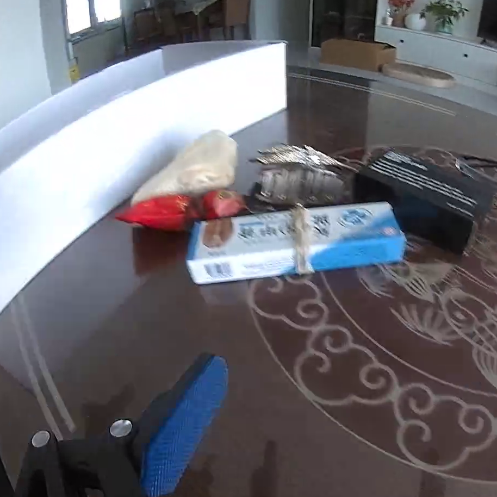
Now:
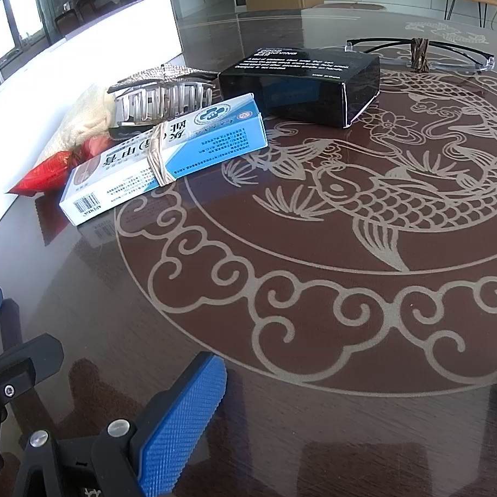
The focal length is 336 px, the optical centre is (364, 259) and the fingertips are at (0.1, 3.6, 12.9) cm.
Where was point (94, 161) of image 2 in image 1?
[225, 226]
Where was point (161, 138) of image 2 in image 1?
[306, 229]
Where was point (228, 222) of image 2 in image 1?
[369, 329]
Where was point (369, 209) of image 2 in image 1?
[484, 339]
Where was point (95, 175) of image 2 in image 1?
[233, 245]
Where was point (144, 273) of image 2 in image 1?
[289, 359]
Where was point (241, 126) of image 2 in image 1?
[386, 241]
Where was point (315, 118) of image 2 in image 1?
[438, 239]
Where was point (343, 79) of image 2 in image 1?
[474, 217]
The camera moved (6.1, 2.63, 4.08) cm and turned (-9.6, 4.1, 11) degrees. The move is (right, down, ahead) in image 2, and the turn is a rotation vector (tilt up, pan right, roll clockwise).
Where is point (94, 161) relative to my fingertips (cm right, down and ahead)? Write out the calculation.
Same point in image 1: (225, 226)
Lens distortion: too large to triangulate
Estimated depth ≈ 15.6 cm
Right of the camera ≈ -17.3 cm
Down from the camera ≈ -6.3 cm
Offset = (right, down, depth) - fingertips = (-17.3, -6.3, 15.6) - (0.1, 3.6, 12.9) = (-17.4, -9.9, 2.7) cm
Is that point where the fingertips would close? no
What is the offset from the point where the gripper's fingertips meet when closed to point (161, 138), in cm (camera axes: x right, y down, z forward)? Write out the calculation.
Same point in image 1: (306, 229)
Lens distortion: too large to triangulate
Estimated depth ≈ 16.2 cm
Right of the camera ≈ -11.9 cm
Down from the camera ≈ -7.2 cm
Offset = (right, down, depth) - fingertips = (-11.9, -7.2, 16.2) - (0.1, 3.6, 12.9) = (-12.0, -10.8, 3.3) cm
Is that point where the fingertips would close? no
